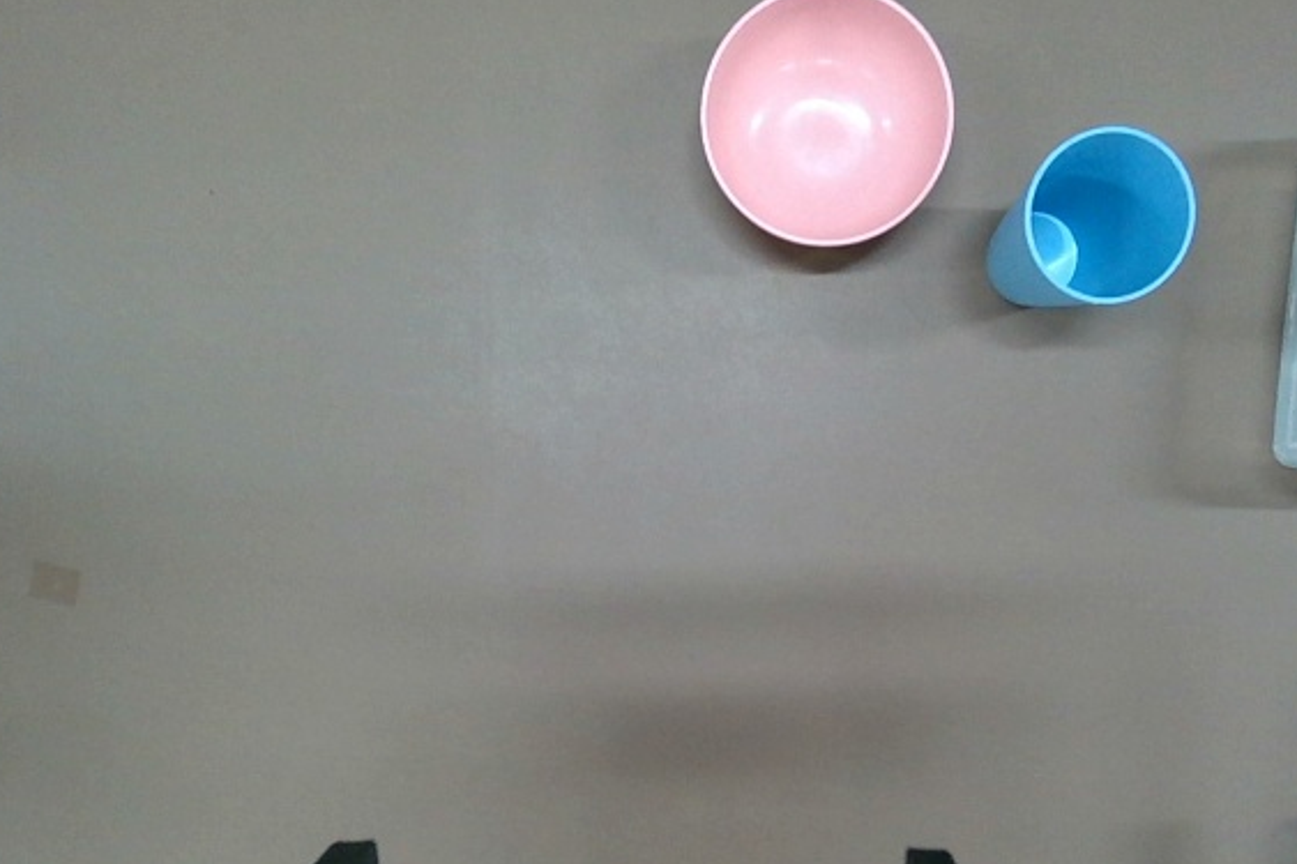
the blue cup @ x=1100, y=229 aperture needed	9 centimeters
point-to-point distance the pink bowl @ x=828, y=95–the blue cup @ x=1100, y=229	17 centimeters
